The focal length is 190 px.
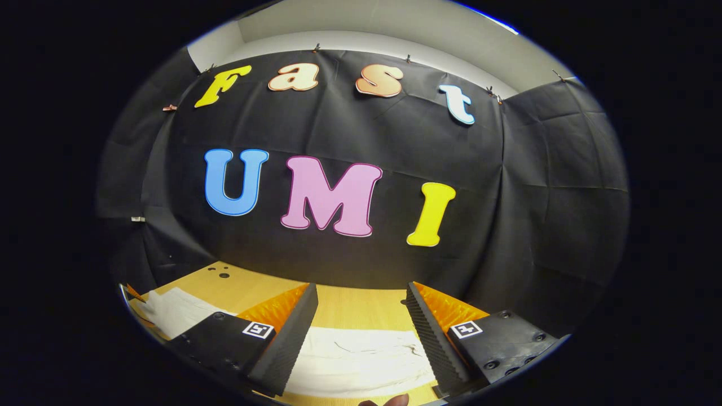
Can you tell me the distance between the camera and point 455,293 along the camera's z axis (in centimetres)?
65.7

